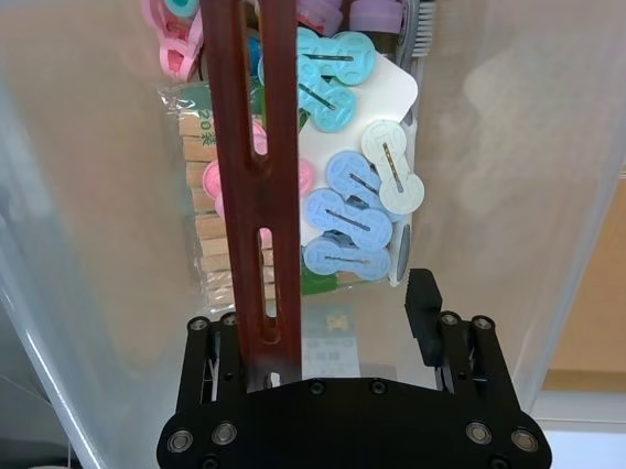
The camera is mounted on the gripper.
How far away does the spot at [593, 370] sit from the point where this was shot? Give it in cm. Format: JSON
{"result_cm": 38.5}

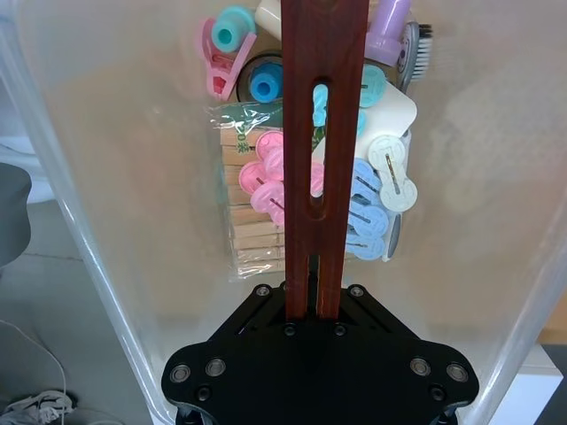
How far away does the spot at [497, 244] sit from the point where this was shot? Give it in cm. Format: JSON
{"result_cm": 34.4}

